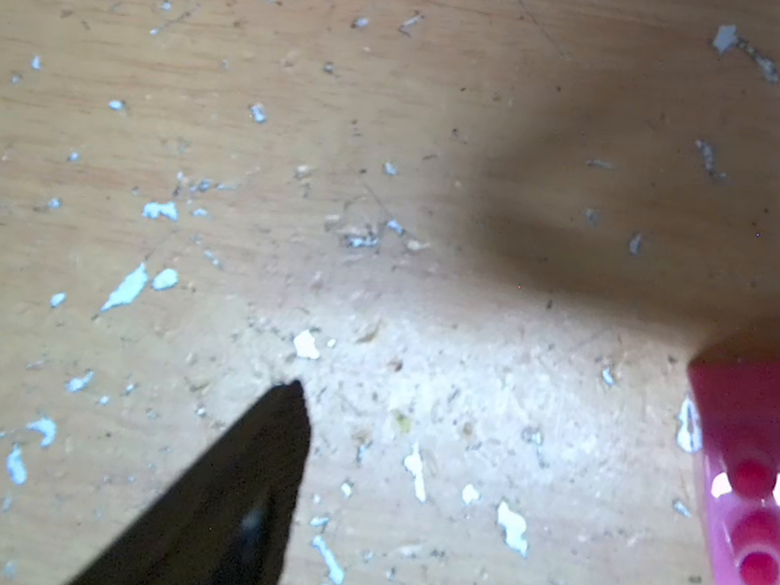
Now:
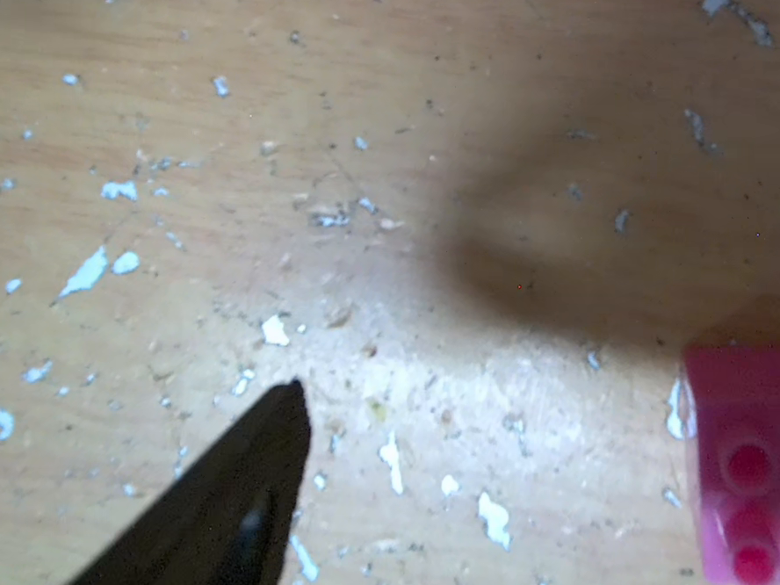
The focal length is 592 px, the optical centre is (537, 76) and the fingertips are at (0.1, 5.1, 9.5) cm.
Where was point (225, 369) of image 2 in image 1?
[258, 381]
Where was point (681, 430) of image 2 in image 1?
[690, 443]
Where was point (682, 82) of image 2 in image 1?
[694, 114]
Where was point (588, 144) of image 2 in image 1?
[604, 172]
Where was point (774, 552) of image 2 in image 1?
[778, 557]
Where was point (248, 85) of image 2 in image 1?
[283, 112]
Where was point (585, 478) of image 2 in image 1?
[599, 488]
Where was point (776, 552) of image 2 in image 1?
[779, 558]
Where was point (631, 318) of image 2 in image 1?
[644, 336]
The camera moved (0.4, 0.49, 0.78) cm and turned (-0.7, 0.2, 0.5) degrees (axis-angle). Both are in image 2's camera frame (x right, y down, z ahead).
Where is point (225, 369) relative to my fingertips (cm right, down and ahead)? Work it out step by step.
Match in image 1: (258, 381)
Lens distortion: small
Without the rotation = (258, 381) rotated by (0.7, -0.2, -0.5) degrees = (260, 375)
Parallax in x = 260 - 225 = 35 px
Pixels from centre = 260 - 537 = -277 px
Depth = (focal length * move right - pixels from centre * move ahead) / parallax = (592 * 0.4 - (-277) * 0.78) / 35 = (236.8 - (-216.06)) / 35 = 452.86 / 35 = 12.9 cm
Right of the camera ~ -6.8 cm
Down from the camera ~ 6.0 cm
From the fingertips = (right, down, depth) - fingertips = (-6.8, 6.0, 12.9) - (0.1, 5.1, 9.5) = (-6.9, 0.9, 3.4) cm
If I closed now, would that point be between the fingertips? no
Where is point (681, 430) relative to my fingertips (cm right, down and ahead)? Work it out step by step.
Match in image 1: (690, 443)
Lens distortion: small
Without the rotation = (690, 443) rotated by (0.7, -0.2, -0.5) degrees = (690, 431)
Parallax in x = 690 - 681 = 9 px, too small to triangulate
Depth by eye ~ 12.3 cm
Right of the camera ~ 3.0 cm
Down from the camera ~ 6.9 cm
From the fingertips = (right, down, depth) - fingertips = (3.0, 6.9, 12.3) - (0.1, 5.1, 9.5) = (2.9, 1.8, 2.8) cm
If I closed now, would that point be between the fingertips? no
